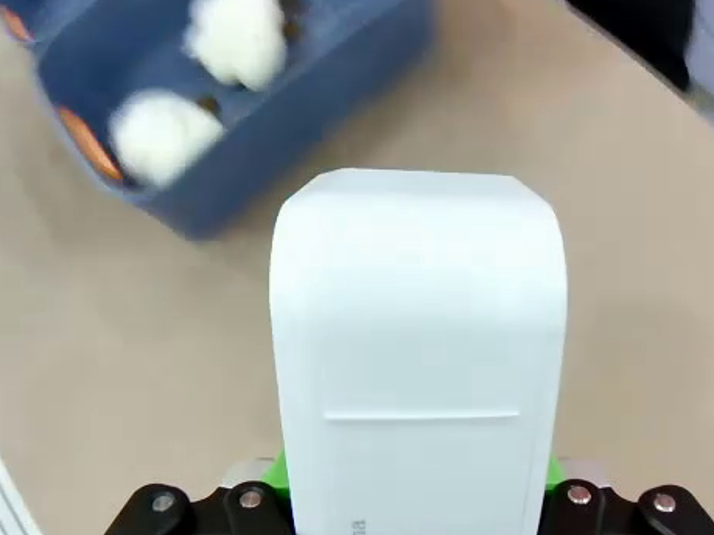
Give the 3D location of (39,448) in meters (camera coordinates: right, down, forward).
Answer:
(-0.250, 0.139, 0.378)

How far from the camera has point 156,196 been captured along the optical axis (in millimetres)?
318

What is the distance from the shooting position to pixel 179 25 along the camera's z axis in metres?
0.459

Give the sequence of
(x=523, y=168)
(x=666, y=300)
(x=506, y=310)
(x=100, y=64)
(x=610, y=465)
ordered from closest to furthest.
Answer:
(x=506, y=310), (x=610, y=465), (x=666, y=300), (x=523, y=168), (x=100, y=64)

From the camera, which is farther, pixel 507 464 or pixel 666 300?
pixel 666 300

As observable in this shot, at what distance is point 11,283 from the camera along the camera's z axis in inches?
16.68

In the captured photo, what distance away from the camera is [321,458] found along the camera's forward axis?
90mm

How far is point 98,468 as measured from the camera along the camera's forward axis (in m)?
0.366

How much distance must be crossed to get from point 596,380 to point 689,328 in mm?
78

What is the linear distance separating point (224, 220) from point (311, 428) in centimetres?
31.6

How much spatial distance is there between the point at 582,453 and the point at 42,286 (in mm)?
425

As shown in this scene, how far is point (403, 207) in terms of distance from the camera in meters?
0.088

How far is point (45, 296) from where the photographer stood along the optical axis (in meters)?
0.414

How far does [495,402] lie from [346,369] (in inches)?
0.95

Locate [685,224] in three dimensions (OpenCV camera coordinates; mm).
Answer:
(234, -32, 356)

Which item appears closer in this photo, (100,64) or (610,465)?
(610,465)

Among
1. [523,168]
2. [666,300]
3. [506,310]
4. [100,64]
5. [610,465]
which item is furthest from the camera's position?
[100,64]

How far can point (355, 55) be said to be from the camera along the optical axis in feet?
1.148

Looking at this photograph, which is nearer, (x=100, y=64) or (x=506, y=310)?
(x=506, y=310)

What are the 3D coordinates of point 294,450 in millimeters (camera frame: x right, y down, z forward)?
(-11, 30, 91)

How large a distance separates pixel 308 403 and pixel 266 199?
13.07 inches

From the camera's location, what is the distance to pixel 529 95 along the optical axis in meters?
0.401

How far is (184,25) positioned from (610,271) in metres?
0.410
